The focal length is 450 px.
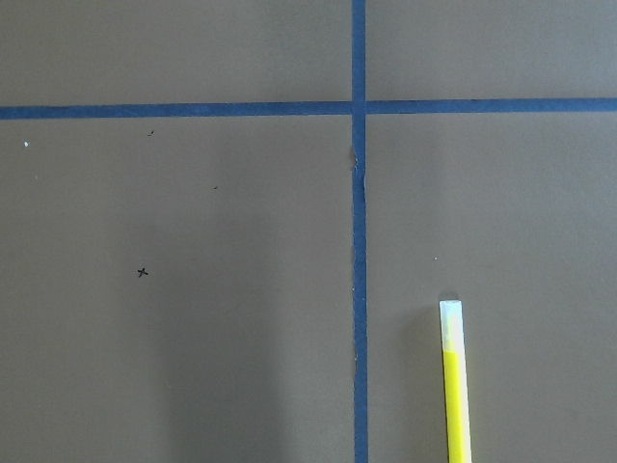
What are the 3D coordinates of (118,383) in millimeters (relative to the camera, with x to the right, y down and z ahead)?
(-146, 117, 340)

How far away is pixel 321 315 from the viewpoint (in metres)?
0.339

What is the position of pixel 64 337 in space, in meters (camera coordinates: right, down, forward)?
(-0.188, 0.082, 0.341)

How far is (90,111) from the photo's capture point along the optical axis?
344 mm

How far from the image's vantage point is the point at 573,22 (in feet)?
1.113

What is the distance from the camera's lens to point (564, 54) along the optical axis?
13.34 inches

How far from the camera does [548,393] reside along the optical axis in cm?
33.4

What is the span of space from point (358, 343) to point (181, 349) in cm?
13.4

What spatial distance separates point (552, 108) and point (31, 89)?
0.401m

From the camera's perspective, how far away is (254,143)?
0.342 m

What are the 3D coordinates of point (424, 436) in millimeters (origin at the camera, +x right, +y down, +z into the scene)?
(87, 155, 336)

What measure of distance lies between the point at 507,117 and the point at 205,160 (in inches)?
9.15

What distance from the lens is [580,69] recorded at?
0.338m

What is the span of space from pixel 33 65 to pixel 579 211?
1.426 feet

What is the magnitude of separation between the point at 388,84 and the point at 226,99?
0.411ft

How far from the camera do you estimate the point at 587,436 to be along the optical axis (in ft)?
1.092

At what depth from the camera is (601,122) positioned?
33.8 centimetres

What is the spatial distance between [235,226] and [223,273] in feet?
0.123
